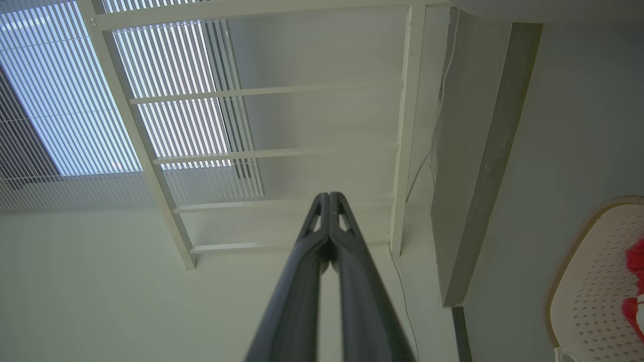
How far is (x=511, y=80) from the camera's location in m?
0.548

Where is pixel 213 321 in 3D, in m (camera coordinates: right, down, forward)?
(-0.417, 0.547, 0.929)

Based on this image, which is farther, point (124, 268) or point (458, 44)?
point (124, 268)

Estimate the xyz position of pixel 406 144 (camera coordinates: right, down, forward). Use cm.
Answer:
(26.2, -10.9, 75.9)

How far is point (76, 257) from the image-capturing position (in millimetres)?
1045

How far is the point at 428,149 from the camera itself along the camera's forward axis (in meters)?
0.995

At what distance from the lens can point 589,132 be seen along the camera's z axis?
1.382ft

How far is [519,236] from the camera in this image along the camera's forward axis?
0.615 m

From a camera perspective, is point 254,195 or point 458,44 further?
point 254,195

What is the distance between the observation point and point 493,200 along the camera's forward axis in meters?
0.698

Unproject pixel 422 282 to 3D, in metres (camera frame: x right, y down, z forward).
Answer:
(0.393, 0.403, 0.946)

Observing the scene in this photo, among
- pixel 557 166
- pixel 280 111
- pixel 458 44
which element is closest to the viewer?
pixel 557 166

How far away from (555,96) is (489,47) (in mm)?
193

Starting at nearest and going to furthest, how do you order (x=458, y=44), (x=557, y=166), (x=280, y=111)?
(x=557, y=166) → (x=458, y=44) → (x=280, y=111)

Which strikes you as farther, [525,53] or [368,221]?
[368,221]

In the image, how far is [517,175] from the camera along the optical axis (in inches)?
24.05

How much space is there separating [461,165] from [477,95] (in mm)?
210

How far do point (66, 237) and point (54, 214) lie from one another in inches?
6.37

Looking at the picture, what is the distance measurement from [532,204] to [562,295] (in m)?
0.271

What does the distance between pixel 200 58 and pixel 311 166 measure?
55.0 centimetres

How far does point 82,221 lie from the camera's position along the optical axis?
1.110 meters

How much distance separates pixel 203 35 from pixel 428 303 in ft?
3.979

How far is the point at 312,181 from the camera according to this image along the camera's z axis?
107.7 cm
